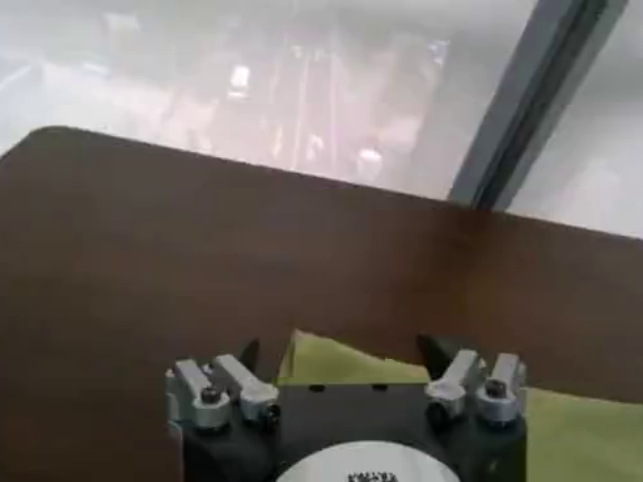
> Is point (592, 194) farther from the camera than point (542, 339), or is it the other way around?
Point (592, 194).
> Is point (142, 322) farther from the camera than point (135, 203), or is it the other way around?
Point (135, 203).
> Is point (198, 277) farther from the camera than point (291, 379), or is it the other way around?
Point (198, 277).
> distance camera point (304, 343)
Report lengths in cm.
About 27.7 cm.
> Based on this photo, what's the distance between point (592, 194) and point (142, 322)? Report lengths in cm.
About 67.6 cm.
